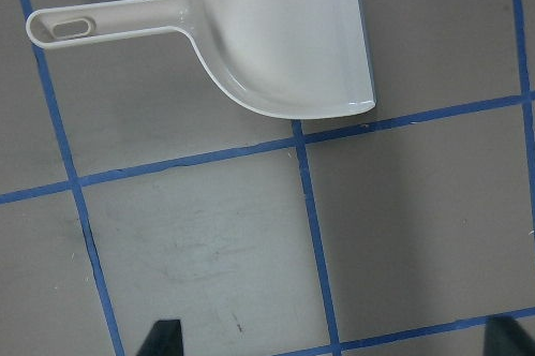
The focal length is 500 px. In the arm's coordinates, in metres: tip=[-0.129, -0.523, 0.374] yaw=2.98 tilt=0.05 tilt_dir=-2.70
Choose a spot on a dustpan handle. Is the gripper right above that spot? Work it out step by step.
Dustpan handle: at (60, 27)
Going straight down, the gripper lands at: (302, 174)
Gap right in the picture ≈ -0.203 m
Gap up in the picture ≈ 0.138 m
Picture right, in the arm's axes = (cos(yaw), sin(yaw)) = (cos(2.98), sin(2.98)) = (-0.987, 0.161)
Picture up, in the arm's axes = (-sin(yaw), cos(yaw)) = (-0.161, -0.987)
Move = gap right × picture right + gap up × picture up = -0.203 × (-0.987, 0.161) + 0.138 × (-0.161, -0.987) = (0.178, -0.169) m
Goal = tip + move = (-0.129, -0.523) + (0.178, -0.169) = (0.049, -0.692) m
Length of the move = √(0.178² + (-0.169)²) = 0.245 m
Lined up (within 0.02 m)? 0.245 ≥ 0.02, so no
